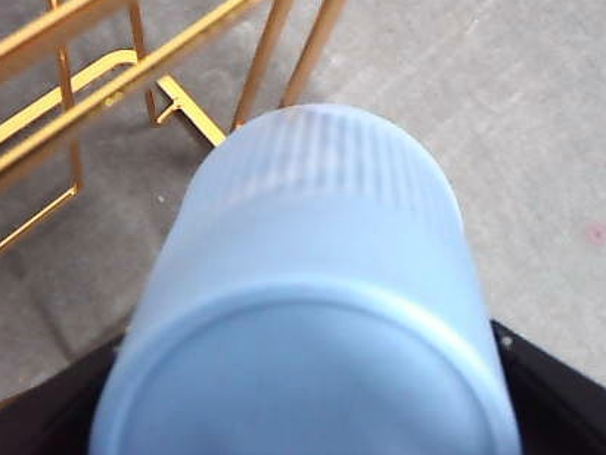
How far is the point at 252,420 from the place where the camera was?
0.278 feet

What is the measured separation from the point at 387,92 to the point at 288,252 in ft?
0.71

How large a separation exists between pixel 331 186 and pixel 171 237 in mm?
29

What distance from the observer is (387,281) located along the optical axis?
8.4 cm

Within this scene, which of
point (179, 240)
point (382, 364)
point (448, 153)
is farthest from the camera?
point (448, 153)

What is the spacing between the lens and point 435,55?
0.30 m

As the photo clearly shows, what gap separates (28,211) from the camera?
256mm

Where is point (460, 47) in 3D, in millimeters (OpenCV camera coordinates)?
(72, -82, 303)

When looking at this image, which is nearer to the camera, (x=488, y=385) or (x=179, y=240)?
(x=488, y=385)

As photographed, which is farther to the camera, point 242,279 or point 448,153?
point 448,153

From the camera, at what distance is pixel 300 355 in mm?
83

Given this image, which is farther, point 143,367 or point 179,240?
point 179,240

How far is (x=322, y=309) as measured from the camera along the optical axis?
0.08 m

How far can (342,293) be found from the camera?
0.08 m

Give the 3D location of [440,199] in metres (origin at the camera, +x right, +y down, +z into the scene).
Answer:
(0.025, -0.005, 0.121)

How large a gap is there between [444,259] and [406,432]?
0.03 meters

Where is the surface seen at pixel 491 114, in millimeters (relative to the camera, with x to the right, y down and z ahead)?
(85, -51, 299)

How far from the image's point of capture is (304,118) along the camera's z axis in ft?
0.42

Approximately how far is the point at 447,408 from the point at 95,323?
19.4 centimetres

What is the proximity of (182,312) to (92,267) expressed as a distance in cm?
18.5

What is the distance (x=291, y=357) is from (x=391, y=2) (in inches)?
9.93

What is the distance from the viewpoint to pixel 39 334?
0.25m

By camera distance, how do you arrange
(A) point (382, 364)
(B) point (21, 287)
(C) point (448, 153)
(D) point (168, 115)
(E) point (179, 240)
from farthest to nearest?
(C) point (448, 153) → (D) point (168, 115) → (B) point (21, 287) → (E) point (179, 240) → (A) point (382, 364)
